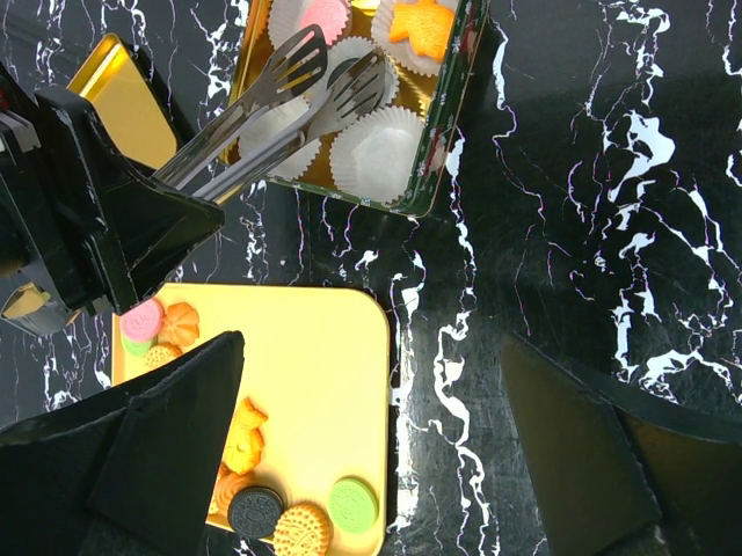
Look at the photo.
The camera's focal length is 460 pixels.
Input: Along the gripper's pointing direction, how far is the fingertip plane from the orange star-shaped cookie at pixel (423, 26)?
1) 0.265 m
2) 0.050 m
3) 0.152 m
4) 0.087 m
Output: 1)
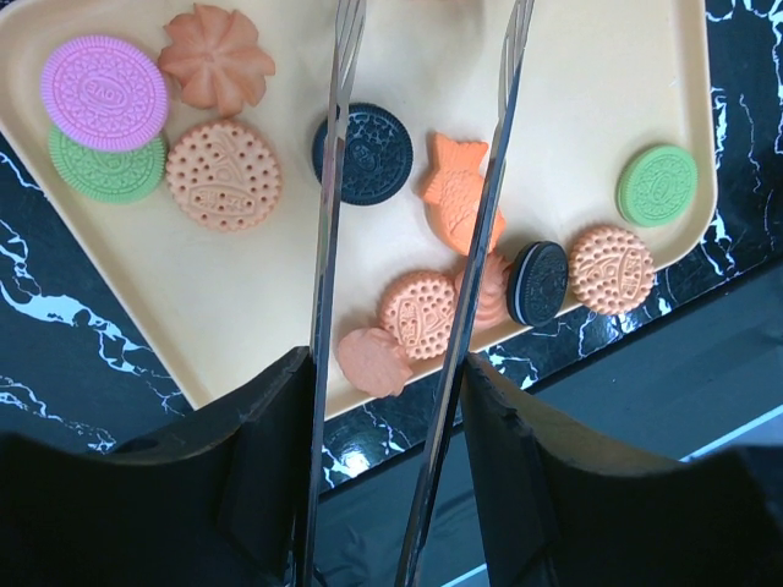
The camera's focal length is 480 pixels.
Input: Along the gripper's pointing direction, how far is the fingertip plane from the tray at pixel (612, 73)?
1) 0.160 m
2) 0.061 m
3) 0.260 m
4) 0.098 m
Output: 1)
